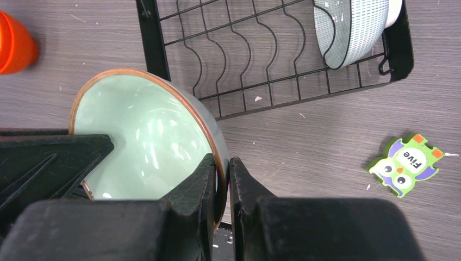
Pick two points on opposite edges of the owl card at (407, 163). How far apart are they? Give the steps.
True span ≈ 6.9 cm
Opposite edges: (387, 186), (427, 141)
Span in pixels = √((427 − 387)² + (186 − 141)²) = 60 px
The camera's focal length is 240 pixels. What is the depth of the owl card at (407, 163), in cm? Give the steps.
Distance from the camera = focal length × true span ÷ span in pixels = 240 × 6.9 ÷ 60 = 27.6 cm
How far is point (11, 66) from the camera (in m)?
0.394
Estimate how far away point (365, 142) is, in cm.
30.0
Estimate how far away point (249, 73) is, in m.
0.333
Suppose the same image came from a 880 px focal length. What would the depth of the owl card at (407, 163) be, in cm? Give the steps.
Distance from the camera = focal length × true span ÷ span in pixels = 880 × 6.9 ÷ 60 = 101.2 cm
